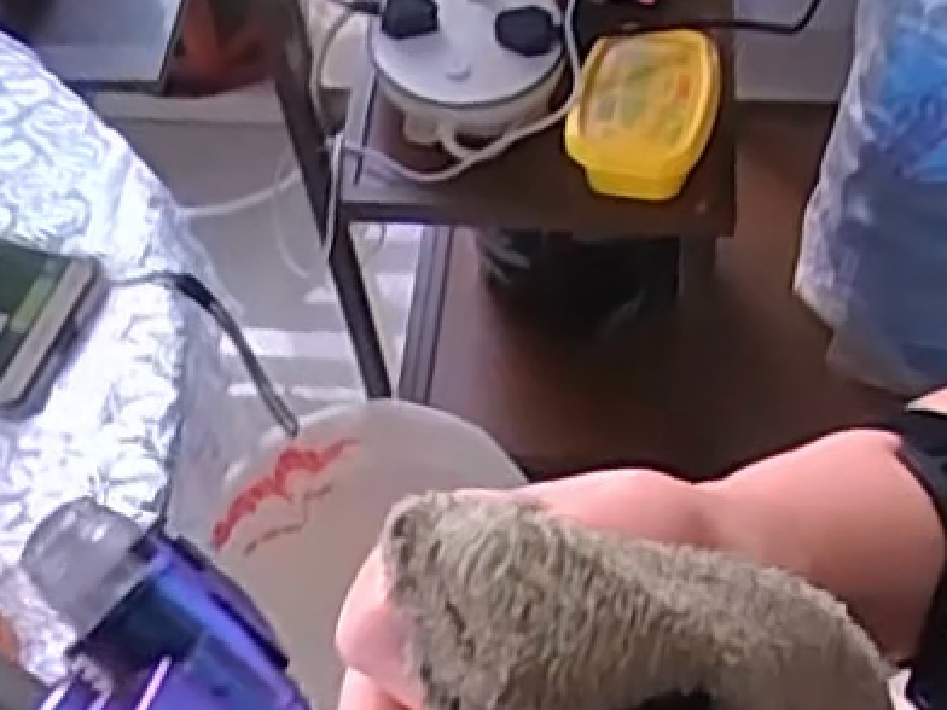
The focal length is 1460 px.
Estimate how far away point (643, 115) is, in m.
0.811
